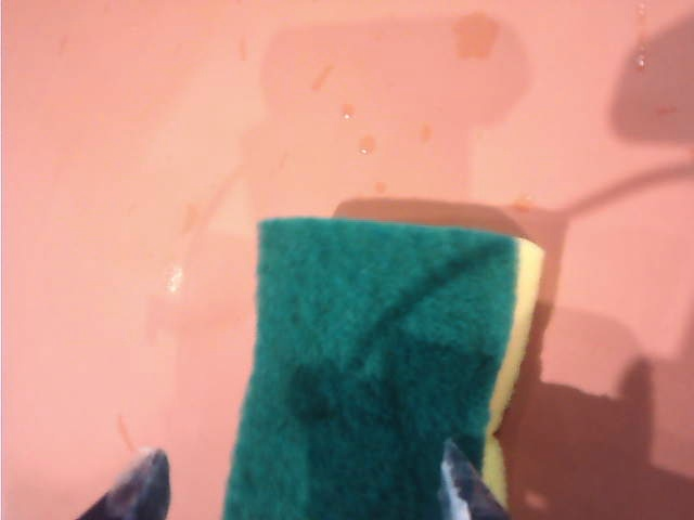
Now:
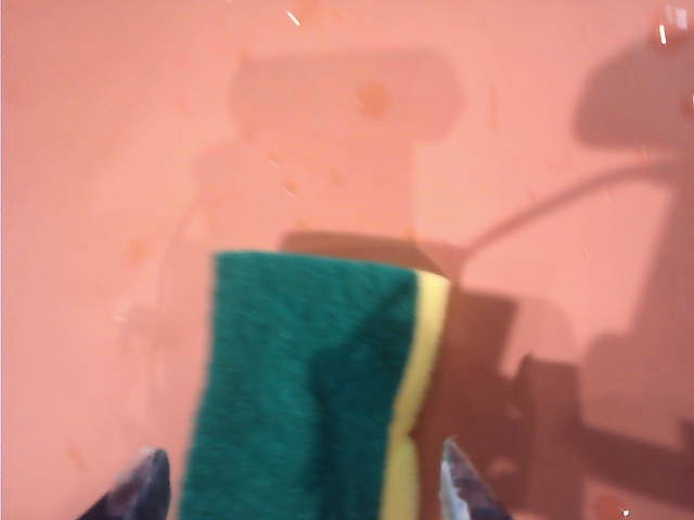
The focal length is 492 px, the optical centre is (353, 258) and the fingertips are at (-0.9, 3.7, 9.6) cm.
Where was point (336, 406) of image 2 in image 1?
[414, 400]
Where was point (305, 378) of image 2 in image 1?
[375, 367]
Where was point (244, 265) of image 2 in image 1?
[298, 235]
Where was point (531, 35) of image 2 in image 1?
out of view
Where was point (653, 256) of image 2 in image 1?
out of view
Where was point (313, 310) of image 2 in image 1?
[384, 285]
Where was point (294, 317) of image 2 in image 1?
[360, 294]
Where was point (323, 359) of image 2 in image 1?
[397, 344]
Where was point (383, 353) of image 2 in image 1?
[473, 340]
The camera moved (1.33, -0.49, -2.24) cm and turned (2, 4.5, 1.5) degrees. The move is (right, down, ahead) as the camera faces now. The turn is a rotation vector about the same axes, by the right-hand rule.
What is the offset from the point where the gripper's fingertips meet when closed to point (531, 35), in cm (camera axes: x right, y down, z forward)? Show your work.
Same point in image 1: out of view, so can't triangulate
Depth by eye ≈ 15.2 cm
Right of the camera = (x - centre x) * depth / focal length = (531 - 353) * 15.2 / 492 = 5.5 cm
Down from the camera = (y - centre y) * depth / focal length = (35 - 258) * 15.2 / 492 = -6.9 cm
From the fingertips = (right, down, depth) - fingertips = (5.5, -6.9, 15.2) - (-0.9, 3.7, 9.6) = (6.4, -10.6, 5.6) cm
Between the fingers? no
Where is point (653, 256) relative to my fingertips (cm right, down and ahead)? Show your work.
Same point in image 1: out of view, so can't triangulate
Depth by eye ≈ 12.8 cm
Right of the camera = (x - centre x) * depth / focal length = (653 - 353) * 12.8 / 492 = 7.8 cm
Down from the camera = (y - centre y) * depth / focal length = (256 - 258) * 12.8 / 492 = -0.1 cm
From the fingertips = (right, down, depth) - fingertips = (7.8, -0.1, 12.8) - (-0.9, 3.7, 9.6) = (8.7, -3.8, 3.2) cm
Between the fingers? no
